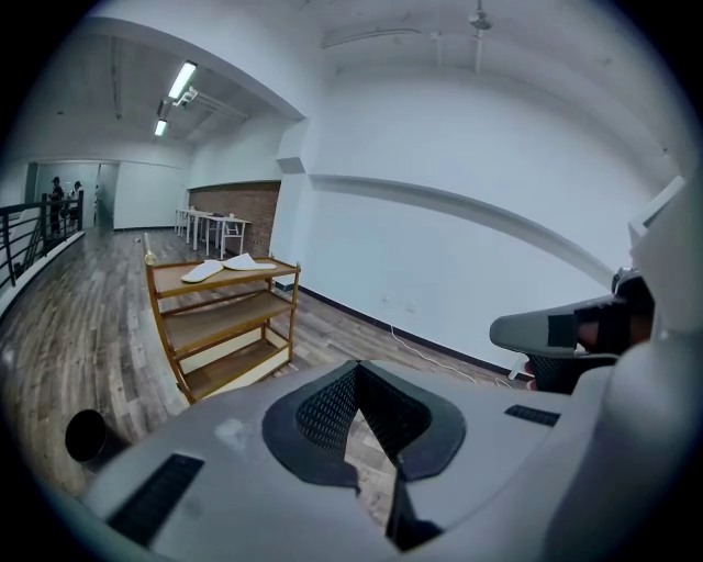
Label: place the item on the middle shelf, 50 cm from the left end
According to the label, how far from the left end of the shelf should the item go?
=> 50 cm
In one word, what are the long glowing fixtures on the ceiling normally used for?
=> Lighting
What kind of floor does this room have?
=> The floor has a wood-plank look in grey and brown tones.
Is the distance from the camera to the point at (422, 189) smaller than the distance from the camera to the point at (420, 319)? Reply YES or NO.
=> YES
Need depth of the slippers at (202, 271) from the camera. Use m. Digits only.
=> 0.54
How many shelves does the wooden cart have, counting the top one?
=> The wooden cart has three shelves.
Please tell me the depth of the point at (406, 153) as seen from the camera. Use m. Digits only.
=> 1.28
